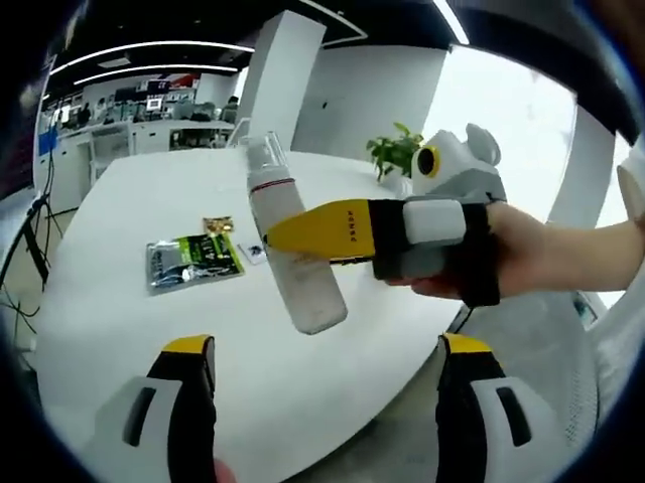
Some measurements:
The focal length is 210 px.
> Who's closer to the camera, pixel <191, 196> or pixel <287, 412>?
pixel <287, 412>
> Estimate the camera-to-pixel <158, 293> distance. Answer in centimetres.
22 cm
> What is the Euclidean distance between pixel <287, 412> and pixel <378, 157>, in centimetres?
114 cm
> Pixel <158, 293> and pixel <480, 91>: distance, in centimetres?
295 cm
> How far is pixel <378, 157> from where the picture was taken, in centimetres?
106 cm
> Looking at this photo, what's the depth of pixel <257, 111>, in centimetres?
236 cm
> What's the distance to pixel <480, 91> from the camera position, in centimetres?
148 cm
